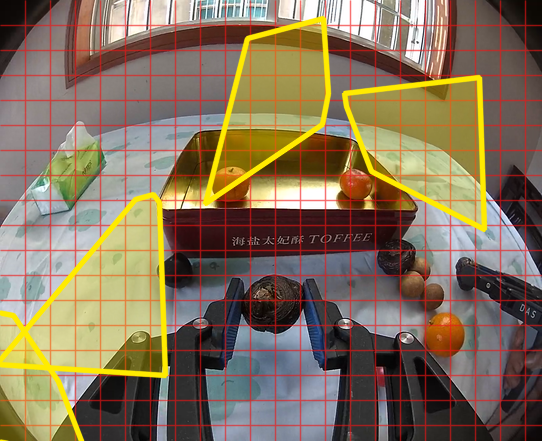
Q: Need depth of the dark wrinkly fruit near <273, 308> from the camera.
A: 102 millimeters
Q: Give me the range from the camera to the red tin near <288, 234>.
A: 160 millimeters
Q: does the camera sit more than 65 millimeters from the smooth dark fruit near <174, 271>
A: Yes
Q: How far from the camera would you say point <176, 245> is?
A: 157 millimeters
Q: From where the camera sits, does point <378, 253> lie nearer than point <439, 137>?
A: Yes
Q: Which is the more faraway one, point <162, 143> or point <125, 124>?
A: Point <125, 124>
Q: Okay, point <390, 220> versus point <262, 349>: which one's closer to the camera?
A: Point <262, 349>
